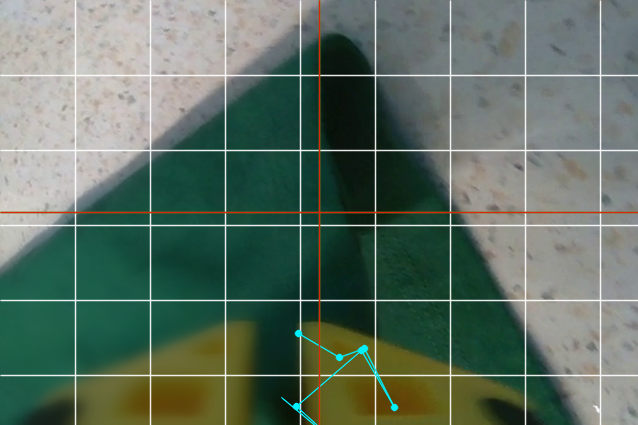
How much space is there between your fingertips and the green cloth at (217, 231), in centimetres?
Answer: 9.4 cm
